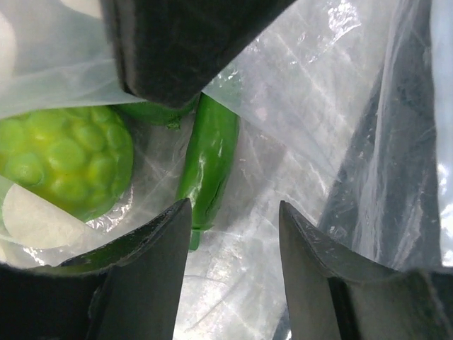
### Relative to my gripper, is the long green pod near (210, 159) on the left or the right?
left

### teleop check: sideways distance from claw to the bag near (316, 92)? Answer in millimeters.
right: 56

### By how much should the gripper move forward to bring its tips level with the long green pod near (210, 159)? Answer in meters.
0.036

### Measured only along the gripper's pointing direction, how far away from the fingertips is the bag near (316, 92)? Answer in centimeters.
10.8

